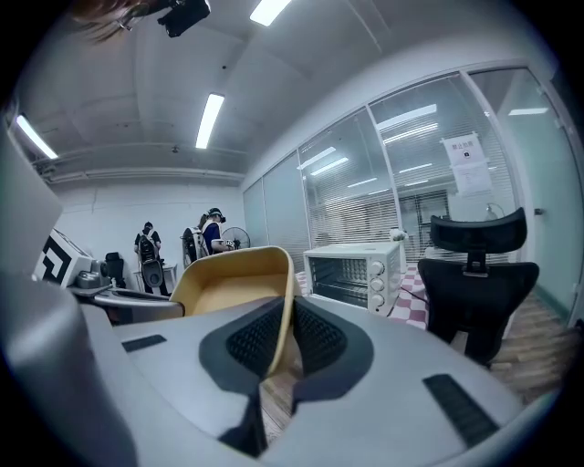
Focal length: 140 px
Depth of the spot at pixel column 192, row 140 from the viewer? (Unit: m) 2.33 meters
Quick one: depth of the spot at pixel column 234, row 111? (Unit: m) 2.11 meters
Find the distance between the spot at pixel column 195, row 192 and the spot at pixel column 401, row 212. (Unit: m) 3.87 meters
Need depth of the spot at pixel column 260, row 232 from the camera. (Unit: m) 2.88 meters
